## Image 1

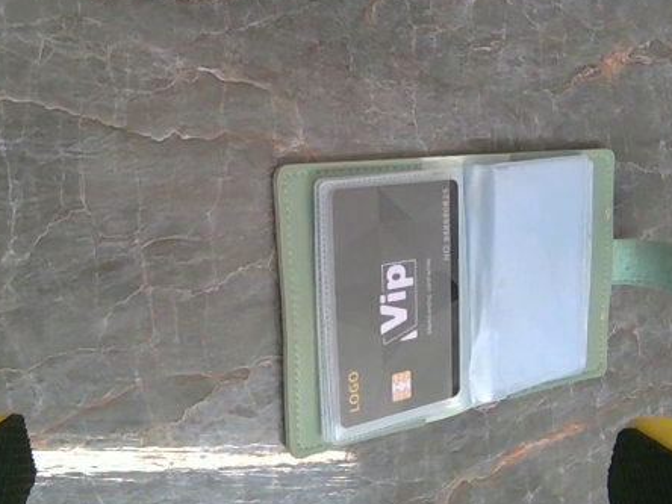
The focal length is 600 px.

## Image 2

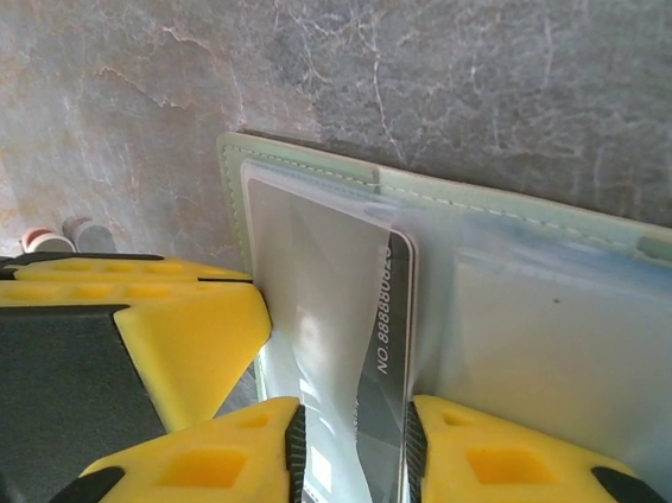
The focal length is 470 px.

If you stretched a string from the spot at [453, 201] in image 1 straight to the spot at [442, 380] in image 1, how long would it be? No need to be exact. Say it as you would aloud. Seven centimetres.
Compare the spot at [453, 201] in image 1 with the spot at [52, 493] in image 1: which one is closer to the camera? The spot at [52, 493] in image 1.
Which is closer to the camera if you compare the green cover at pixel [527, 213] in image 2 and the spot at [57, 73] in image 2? The green cover at pixel [527, 213] in image 2.
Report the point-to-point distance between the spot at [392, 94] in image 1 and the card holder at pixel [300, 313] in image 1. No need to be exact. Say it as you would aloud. Nine centimetres.
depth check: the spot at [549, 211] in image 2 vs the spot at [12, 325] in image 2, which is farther The spot at [12, 325] in image 2.
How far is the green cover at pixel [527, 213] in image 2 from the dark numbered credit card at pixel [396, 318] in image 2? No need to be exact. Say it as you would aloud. Three centimetres.
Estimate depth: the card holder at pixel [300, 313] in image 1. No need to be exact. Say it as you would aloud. Twenty-one centimetres.
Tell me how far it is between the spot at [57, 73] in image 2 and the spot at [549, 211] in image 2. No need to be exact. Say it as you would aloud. Twenty-four centimetres.
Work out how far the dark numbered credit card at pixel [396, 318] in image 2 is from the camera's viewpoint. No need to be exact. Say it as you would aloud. Nine centimetres.
